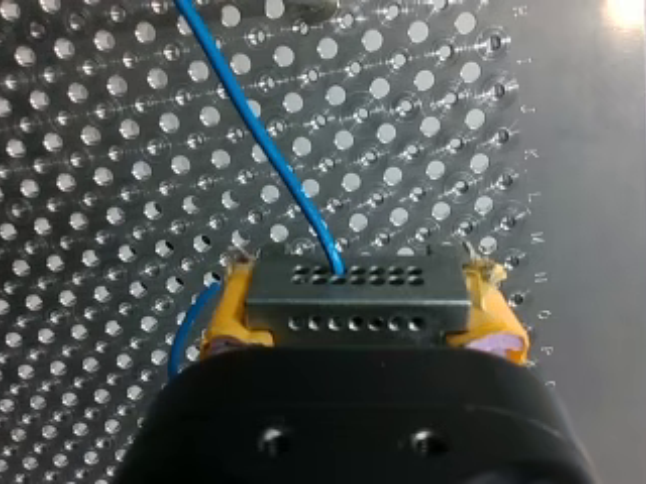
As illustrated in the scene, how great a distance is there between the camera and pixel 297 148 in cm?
31.6

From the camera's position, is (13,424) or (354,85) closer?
(354,85)

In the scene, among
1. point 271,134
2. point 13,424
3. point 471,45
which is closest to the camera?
point 471,45

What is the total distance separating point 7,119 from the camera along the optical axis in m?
0.34

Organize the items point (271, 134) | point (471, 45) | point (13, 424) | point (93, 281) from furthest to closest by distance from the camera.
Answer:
point (13, 424) → point (93, 281) → point (271, 134) → point (471, 45)

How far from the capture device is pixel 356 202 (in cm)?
31.9

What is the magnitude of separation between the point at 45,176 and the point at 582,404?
1.058 feet

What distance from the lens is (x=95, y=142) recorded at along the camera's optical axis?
0.33m

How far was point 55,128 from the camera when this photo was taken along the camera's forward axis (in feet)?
1.09

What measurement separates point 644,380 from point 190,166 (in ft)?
0.89

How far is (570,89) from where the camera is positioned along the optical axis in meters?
0.29

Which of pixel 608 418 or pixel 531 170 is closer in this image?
pixel 531 170

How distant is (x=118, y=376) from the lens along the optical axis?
1.231ft

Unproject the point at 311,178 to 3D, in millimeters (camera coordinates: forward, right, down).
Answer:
(319, -6, -33)

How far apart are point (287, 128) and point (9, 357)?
22.6cm

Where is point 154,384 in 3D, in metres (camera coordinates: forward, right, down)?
(0.372, -0.101, 0.086)

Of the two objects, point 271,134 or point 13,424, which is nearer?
point 271,134

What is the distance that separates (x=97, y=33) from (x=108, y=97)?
0.03 meters

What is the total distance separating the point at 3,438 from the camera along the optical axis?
402 mm

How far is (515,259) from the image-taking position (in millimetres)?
315

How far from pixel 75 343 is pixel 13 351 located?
41 mm

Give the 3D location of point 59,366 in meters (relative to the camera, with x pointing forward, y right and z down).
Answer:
(0.380, -0.160, 0.076)

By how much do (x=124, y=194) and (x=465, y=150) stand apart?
18.4cm
